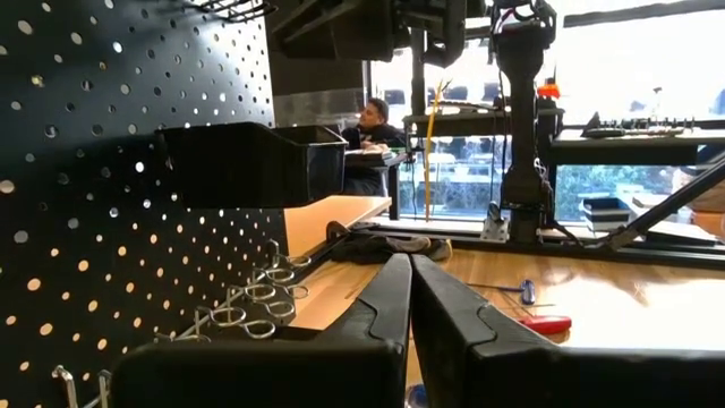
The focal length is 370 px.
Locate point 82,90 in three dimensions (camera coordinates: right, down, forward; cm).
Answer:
(-16.3, -6.8, 20.9)

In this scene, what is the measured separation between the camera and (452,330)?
0.206 ft

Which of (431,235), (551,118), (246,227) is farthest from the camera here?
(551,118)

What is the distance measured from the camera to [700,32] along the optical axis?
114.12 inches

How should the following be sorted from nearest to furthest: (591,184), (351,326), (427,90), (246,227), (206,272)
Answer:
(351,326), (206,272), (246,227), (427,90), (591,184)

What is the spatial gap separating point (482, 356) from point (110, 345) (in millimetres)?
259

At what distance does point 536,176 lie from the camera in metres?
0.671

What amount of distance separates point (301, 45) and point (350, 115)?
339.1 centimetres

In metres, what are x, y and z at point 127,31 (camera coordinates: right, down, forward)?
(-0.155, -0.115, 0.236)

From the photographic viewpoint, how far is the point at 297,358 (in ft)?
0.115

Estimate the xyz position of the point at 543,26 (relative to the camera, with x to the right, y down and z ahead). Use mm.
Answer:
(271, -276, 554)

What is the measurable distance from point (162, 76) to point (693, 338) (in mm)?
618

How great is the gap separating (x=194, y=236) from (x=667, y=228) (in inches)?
34.67

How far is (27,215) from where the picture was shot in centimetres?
18.5

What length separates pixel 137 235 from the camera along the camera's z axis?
24.7 centimetres

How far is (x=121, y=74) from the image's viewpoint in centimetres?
23.2

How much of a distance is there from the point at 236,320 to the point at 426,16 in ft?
0.989

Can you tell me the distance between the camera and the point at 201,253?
0.308 meters

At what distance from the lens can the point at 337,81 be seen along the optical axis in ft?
11.629

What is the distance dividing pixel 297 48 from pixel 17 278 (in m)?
0.212

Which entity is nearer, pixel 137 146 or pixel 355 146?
pixel 137 146

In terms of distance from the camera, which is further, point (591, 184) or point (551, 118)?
point (591, 184)

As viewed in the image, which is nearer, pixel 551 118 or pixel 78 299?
pixel 78 299
